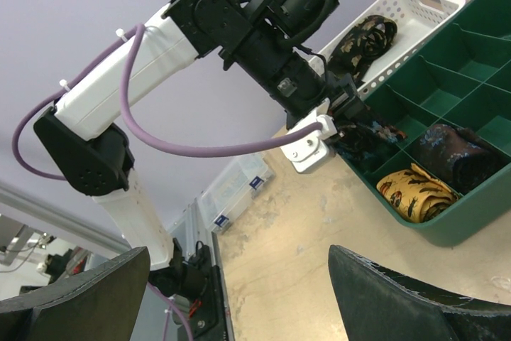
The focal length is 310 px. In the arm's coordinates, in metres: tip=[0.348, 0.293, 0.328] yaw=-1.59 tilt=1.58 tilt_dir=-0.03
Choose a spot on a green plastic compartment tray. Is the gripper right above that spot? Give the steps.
Green plastic compartment tray: pixel (464, 84)
Going straight down, the gripper lands: below the image
Error right in the image: about 0.186 m
Error up in the image: about 0.301 m
Image right, in the arm's axes = (cos(yaw), sin(yaw)) = (cos(-1.59), sin(-1.59)) = (-0.019, -1.000)
Image up, in the arm's axes = (-sin(yaw), cos(yaw)) = (1.000, -0.019)
Move = error right * image right + error up * image up = 0.186 * (-0.019, -1.000) + 0.301 * (1.000, -0.019) = (0.297, -0.192) m
Target = tip + move = (0.348, 0.293) + (0.297, -0.192) = (0.645, 0.101) m
Length of the move = sqrt(0.297^2 + (-0.192)^2) = 0.354 m
Lined up (within 0.02 m)? 0.354 >= 0.02, so no
